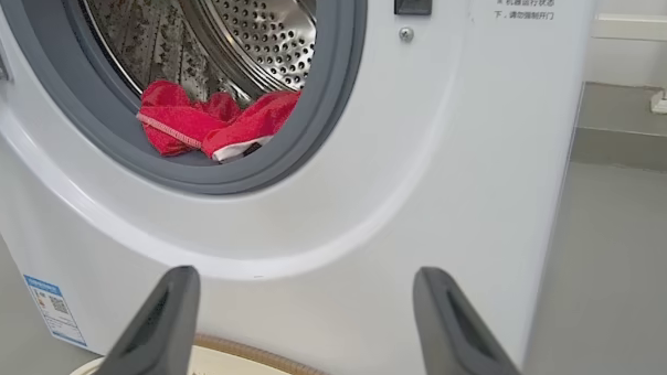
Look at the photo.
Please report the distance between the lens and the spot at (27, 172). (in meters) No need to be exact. Approx. 0.54 meters.
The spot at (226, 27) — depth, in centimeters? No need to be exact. Approx. 83 centimeters.
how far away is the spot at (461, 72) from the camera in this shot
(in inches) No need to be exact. Approx. 13 inches.
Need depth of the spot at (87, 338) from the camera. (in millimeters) Approx. 673 millimeters.
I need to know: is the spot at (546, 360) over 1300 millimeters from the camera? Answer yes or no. No.
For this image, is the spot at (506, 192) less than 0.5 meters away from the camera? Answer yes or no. Yes.
